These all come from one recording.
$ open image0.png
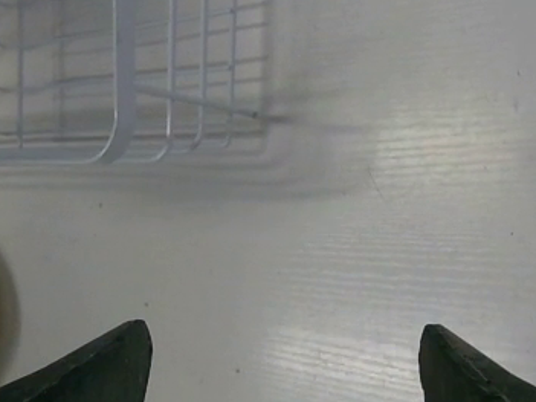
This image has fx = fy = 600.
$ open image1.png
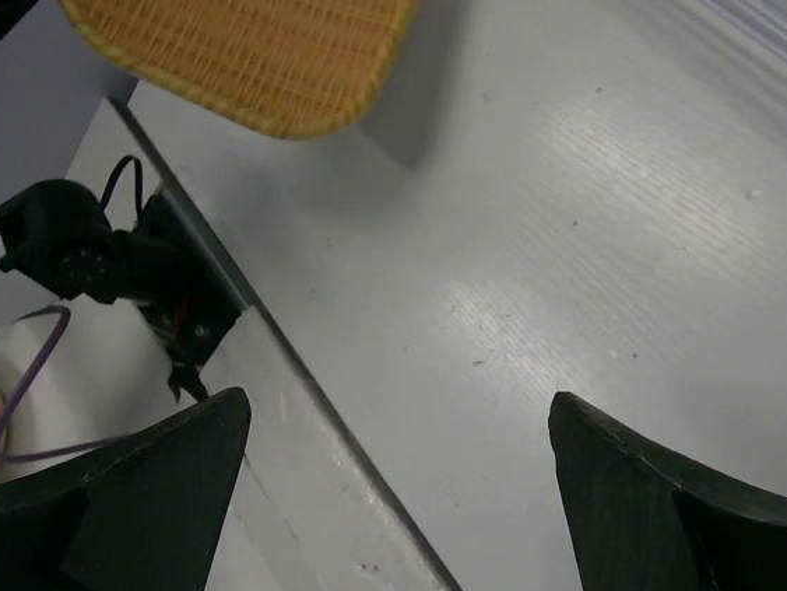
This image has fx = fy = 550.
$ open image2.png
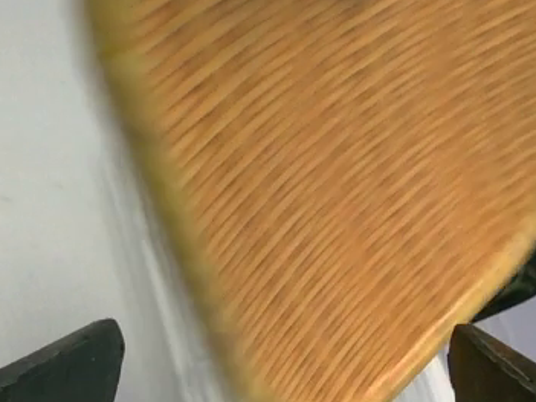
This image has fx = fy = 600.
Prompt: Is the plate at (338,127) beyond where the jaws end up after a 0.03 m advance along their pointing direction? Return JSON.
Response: {"answer": true}

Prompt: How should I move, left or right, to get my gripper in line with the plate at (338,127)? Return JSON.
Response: {"answer": "right"}

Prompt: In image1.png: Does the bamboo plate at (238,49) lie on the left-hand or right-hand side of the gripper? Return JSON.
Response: {"answer": "left"}

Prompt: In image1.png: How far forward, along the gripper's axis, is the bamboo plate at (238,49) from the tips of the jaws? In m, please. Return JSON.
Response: {"answer_m": 0.288}

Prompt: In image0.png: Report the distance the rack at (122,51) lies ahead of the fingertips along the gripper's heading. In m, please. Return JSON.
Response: {"answer_m": 0.147}

